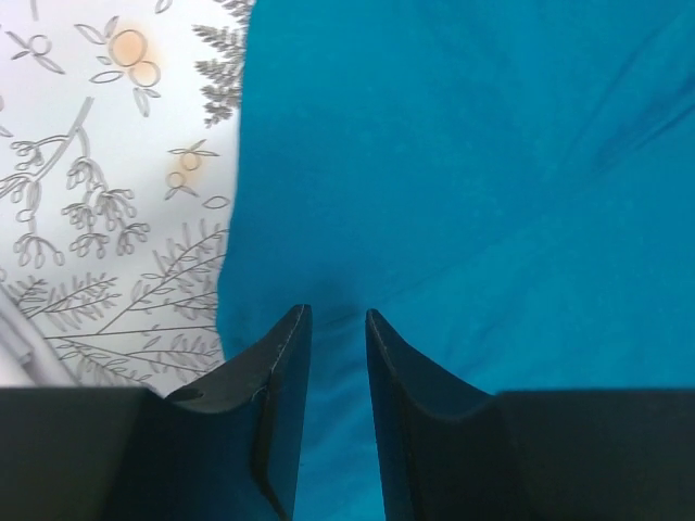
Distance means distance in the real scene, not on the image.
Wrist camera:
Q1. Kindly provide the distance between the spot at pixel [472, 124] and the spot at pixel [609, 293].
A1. About 9.0 cm apart.

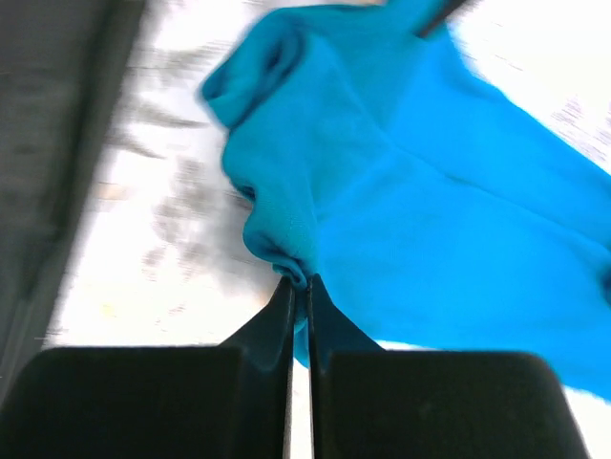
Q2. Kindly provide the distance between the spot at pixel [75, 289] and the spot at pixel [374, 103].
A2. About 19.2 cm apart.

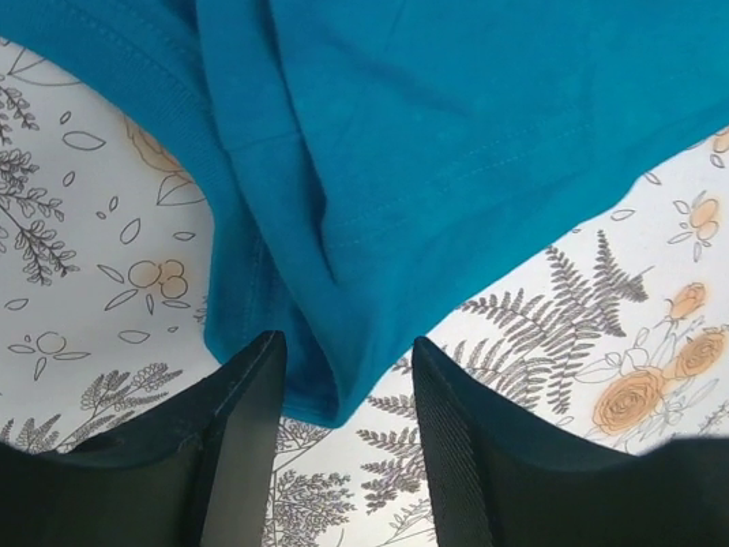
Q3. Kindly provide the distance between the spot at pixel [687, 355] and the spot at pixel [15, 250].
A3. About 28.2 cm apart.

